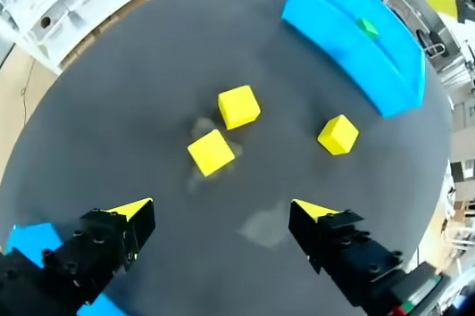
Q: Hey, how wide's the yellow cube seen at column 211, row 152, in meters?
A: It's about 0.031 m across.
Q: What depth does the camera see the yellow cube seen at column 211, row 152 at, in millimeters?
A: I'd say 161 mm.
